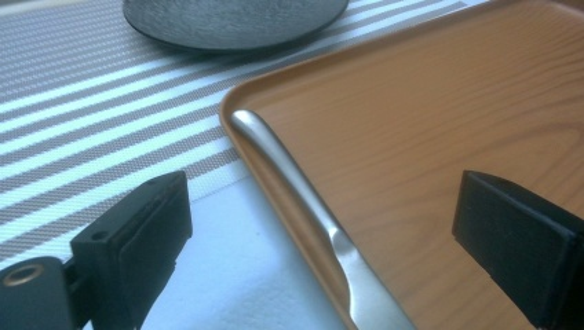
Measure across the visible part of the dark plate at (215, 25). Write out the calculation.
Actual span ≈ 16.0 cm
Opposite edges: (131, 26), (327, 26)
Span in pixels = 327 − 131 = 196 px
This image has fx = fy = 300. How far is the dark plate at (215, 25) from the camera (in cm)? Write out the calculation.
Depth = focal length × actual span / span in pixels = 300 × 16.0 / 196 = 24.5 cm
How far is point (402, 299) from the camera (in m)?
0.135
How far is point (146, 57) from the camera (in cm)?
25.1
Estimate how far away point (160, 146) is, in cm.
19.0
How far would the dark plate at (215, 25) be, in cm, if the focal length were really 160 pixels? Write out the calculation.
Depth = focal length × actual span / span in pixels = 160 × 16.0 / 196 = 13.1 cm
